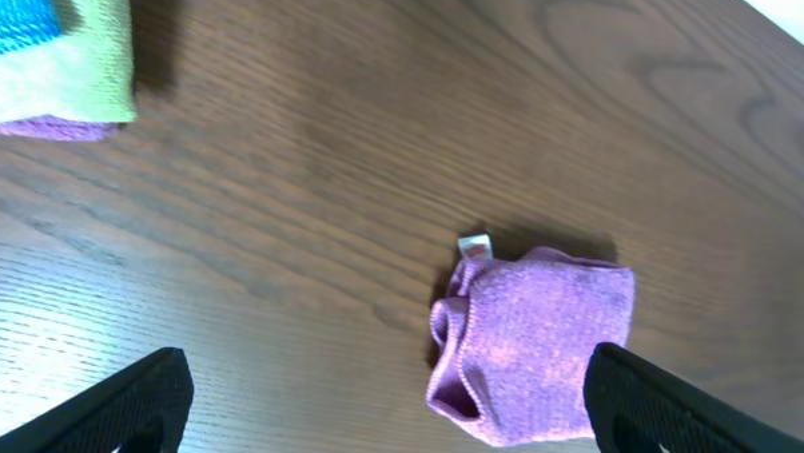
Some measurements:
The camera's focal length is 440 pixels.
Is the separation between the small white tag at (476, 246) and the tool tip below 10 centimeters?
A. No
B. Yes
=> A
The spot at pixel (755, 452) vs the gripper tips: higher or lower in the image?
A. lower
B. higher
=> A
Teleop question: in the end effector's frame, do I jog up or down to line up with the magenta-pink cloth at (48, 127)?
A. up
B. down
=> A
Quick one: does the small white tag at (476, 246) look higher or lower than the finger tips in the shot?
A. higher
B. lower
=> A
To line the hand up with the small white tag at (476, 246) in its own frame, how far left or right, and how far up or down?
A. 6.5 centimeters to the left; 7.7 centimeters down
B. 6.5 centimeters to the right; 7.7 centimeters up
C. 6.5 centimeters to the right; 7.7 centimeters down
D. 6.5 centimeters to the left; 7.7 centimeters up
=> C
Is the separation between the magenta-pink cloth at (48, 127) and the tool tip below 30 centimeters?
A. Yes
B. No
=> A
